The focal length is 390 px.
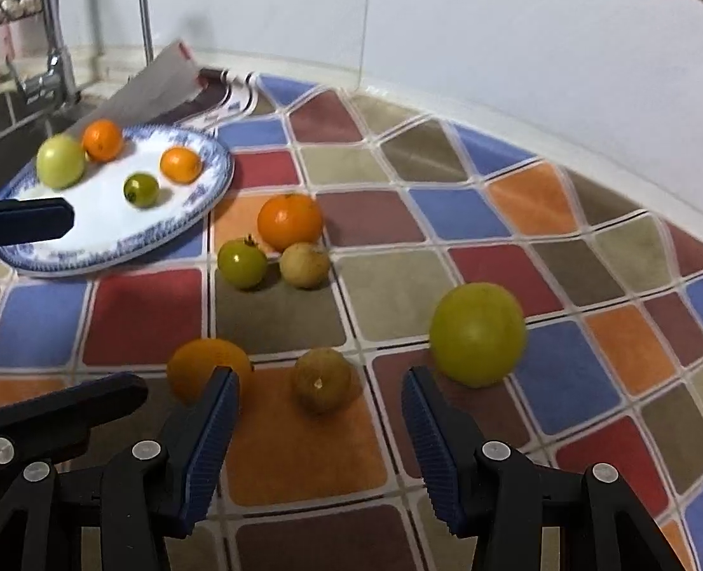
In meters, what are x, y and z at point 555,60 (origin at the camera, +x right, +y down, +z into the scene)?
(0.182, -0.191, 0.266)

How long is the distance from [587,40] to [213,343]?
14.12 inches

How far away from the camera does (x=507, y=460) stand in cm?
7.5

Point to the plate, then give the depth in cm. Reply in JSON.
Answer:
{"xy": [213, 162], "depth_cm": 30.1}

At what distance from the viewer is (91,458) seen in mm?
140

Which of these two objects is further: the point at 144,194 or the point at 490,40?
the point at 490,40

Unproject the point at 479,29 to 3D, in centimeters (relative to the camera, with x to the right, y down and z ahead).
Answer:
(11.9, -22.4, 28.0)

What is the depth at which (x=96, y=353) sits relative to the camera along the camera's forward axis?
179 millimetres

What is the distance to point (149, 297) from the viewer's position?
21.1cm

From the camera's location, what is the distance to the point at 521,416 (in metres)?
0.185

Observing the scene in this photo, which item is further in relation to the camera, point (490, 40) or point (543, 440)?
point (490, 40)

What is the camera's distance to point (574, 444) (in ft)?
0.570

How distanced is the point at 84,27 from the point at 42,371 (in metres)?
0.683

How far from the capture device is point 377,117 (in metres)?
0.354

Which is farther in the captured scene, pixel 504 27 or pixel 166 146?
pixel 166 146

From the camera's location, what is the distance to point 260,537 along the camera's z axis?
0.133 metres

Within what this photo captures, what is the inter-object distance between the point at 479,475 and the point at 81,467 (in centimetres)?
16.9

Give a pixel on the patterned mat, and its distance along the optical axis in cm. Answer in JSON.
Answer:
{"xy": [315, 454], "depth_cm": 16.3}

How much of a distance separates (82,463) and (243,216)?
196 millimetres
